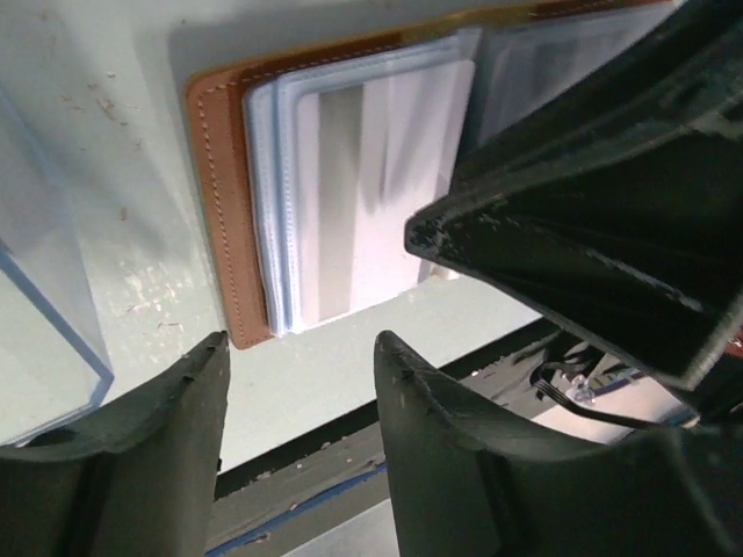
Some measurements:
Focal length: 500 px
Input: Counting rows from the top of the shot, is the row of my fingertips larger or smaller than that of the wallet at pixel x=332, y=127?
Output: Larger
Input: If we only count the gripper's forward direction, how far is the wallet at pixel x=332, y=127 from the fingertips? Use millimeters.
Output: 36 mm
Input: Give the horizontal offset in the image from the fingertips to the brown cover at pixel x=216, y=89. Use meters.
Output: Left by 0.019 m
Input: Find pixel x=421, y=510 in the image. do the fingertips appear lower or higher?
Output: Higher
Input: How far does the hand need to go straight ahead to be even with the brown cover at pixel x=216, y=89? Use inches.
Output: 1.2 in
